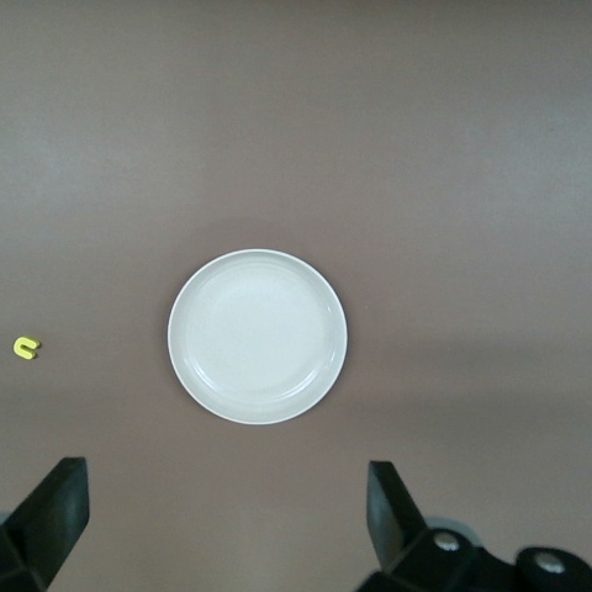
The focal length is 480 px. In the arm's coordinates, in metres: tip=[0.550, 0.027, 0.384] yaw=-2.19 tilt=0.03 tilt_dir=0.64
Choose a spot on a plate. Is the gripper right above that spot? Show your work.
Plate: at (255, 329)
Where the gripper would land: (260, 314)
Offset right in the picture ≈ -0.004 m
Offset up in the picture ≈ -0.018 m
Picture right, in the arm's axes = (cos(yaw), sin(yaw)) = (cos(-2.19), sin(-2.19)) = (-0.580, -0.814)
Picture up, in the arm's axes = (-sin(yaw), cos(yaw)) = (0.814, -0.580)
Move = offset right * picture right + offset up * picture up = -0.004 * (-0.580, -0.814) + (-0.018) * (0.814, -0.580) = (-0.012, 0.014) m
New position = tip + move = (0.550, 0.027) + (-0.012, 0.014) = (0.538, 0.041) m
Distance to move = sqrt((-0.012)^2 + 0.014^2) = 0.018 m
Lined up (within 0.02 m)? 0.018 < 0.02, so yes
